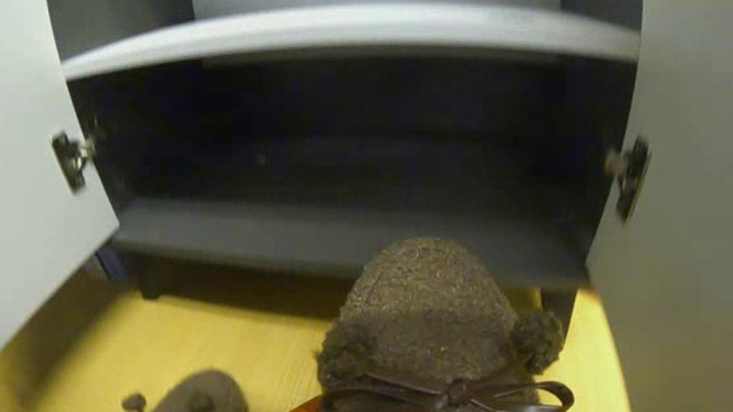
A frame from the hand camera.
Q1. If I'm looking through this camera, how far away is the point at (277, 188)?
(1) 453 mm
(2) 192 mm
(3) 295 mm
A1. 1

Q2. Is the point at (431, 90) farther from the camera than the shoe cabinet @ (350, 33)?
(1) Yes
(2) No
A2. 1

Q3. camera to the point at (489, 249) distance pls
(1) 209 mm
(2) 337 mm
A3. 2

